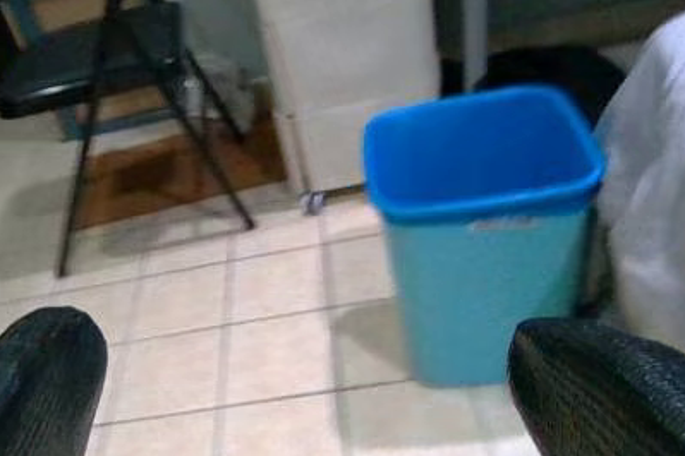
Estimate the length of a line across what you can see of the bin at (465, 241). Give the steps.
Actual span ≈ 23.3 cm
Edges: (390, 257), (589, 217)
Apparent span = √((589 − 390)² + (257 − 217)²) = 203 px
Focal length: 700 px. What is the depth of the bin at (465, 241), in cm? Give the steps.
Depth = focal length × actual span / apparent span = 700 × 23.3 / 203 = 80.3 cm
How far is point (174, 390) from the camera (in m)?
1.161
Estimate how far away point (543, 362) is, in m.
0.093
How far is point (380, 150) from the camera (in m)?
0.981
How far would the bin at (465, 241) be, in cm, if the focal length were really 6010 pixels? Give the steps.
Depth = focal length × actual span / apparent span = 6010 × 23.3 / 203 = 689.8 cm
